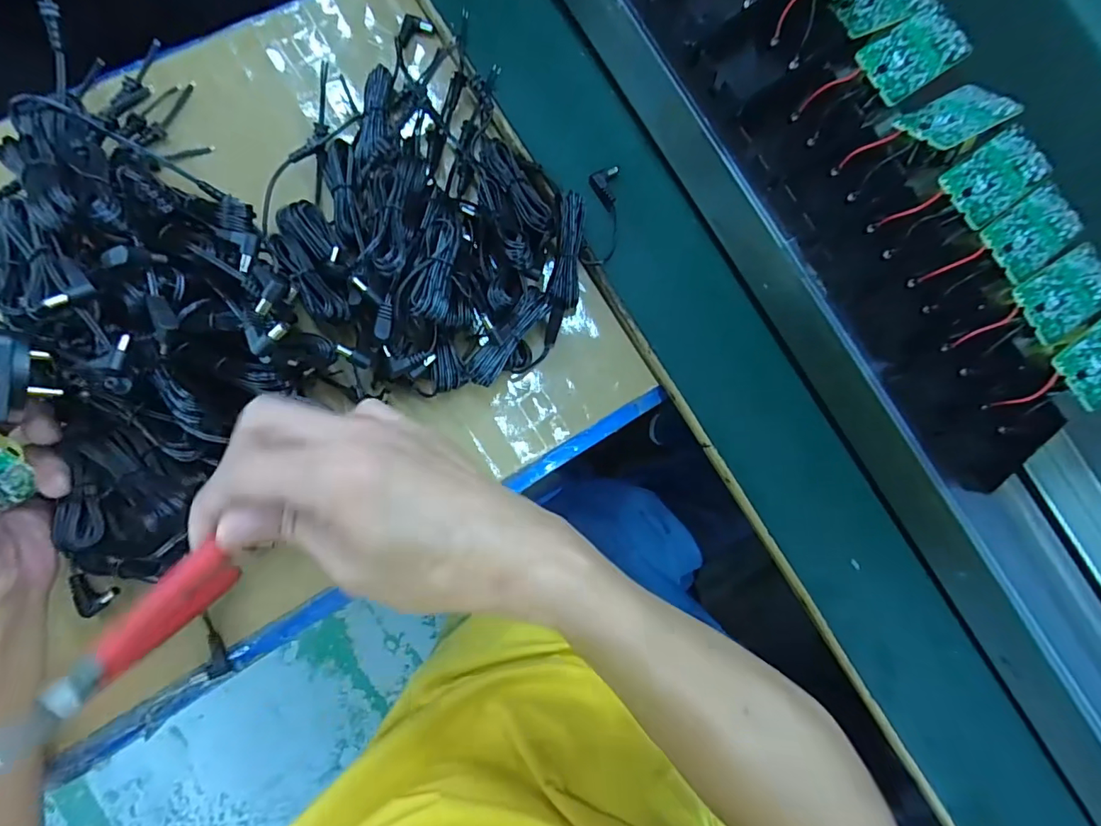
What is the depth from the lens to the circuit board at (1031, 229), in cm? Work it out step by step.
Opposite edges: (996, 262), (1070, 206)
True size parallel to the image plane: about 5.4 cm
Size in the image = sqrt((1070 - 996)^2 + (262 - 206)^2) = 93 px
Focal length: about 500 px
Depth = focal length * true size / size in the image = 500 * 5.4 / 93 = 29.0 cm
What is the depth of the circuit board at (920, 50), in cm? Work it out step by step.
Opposite edges: (869, 82), (956, 24)
True size parallel to the image plane: about 6.1 cm
Size in the image = sqrt((956 - 869)^2 + (82 - 24)^2) = 105 px
Depth = focal length * true size / size in the image = 500 * 6.1 / 105 = 29.0 cm
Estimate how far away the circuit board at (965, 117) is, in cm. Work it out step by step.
Opposite edges: (892, 127), (1023, 108)
True size parallel to the image plane: about 7.8 cm
Size in the image = sqrt((1023 - 892)^2 + (127 - 108)^2) = 132 px
Depth = focal length * true size / size in the image = 500 * 7.8 / 132 = 29.5 cm
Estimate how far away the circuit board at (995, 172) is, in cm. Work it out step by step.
Opposite edges: (952, 206), (1035, 144)
True size parallel to the image plane: about 6.0 cm
Size in the image = sqrt((1035 - 952)^2 + (206 - 144)^2) = 104 px
Depth = focal length * true size / size in the image = 500 * 6.0 / 104 = 28.8 cm
